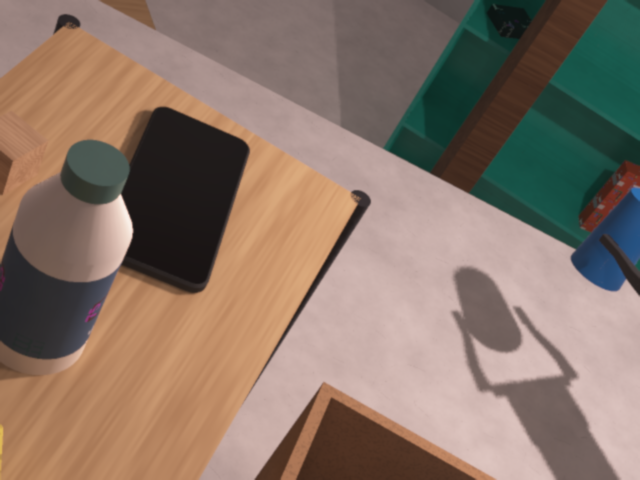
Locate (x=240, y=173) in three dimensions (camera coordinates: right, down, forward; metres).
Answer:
(-0.054, -0.045, 0.752)

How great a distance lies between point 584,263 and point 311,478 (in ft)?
1.424

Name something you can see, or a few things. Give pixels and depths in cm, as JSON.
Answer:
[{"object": "phone", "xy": [181, 197], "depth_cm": 71.3}]

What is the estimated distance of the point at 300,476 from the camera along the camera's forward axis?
0.989 metres

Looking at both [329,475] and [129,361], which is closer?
[129,361]

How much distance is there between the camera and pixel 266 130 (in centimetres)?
146.7

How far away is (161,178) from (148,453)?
7.94 inches

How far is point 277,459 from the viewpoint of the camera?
3.067 ft

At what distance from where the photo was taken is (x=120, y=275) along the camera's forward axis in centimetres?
66.1

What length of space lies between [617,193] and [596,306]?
0.827m

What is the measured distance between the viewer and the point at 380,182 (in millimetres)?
1492

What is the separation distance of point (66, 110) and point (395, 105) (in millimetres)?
2194

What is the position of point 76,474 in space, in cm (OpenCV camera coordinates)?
(-12.4, 12.0, 56.2)

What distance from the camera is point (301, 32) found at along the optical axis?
2.929 m

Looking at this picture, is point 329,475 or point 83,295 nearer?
point 83,295

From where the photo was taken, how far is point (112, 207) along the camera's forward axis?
1.735 ft

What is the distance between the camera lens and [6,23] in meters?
1.398

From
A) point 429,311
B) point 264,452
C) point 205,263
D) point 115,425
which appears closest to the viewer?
point 115,425
